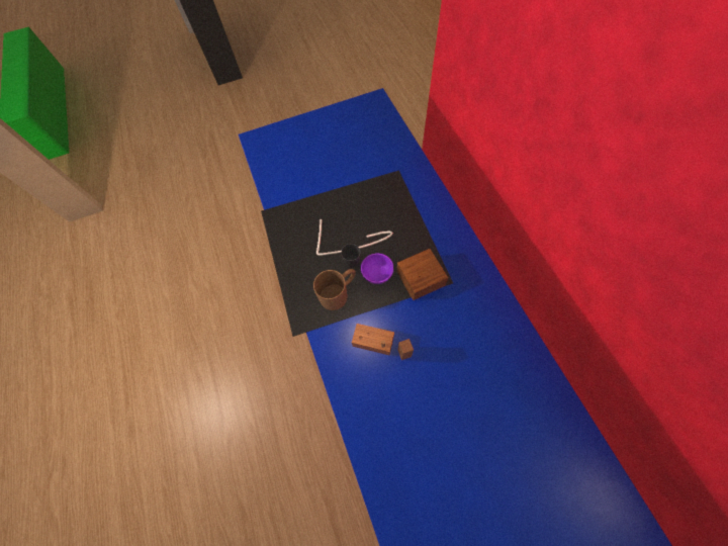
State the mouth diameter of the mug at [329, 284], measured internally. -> 7.0 centimeters
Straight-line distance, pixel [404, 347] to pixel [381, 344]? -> 5.1 centimeters
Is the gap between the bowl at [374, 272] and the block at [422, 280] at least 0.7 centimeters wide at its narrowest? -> Yes
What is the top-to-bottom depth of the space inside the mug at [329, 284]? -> 7.8 centimeters
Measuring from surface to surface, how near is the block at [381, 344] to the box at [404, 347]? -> 1.5 centimeters
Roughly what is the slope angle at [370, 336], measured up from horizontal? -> 1°
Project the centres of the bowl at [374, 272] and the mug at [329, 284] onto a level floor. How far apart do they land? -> 12.8 centimeters
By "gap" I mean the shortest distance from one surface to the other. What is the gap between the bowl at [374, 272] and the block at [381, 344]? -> 11.2 centimeters
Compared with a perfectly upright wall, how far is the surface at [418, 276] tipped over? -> 90°
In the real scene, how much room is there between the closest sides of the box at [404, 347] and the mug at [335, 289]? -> 16.8 centimeters
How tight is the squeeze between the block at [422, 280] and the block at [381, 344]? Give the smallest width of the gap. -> 10.3 centimeters
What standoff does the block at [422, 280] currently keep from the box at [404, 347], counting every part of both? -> 11.6 centimeters
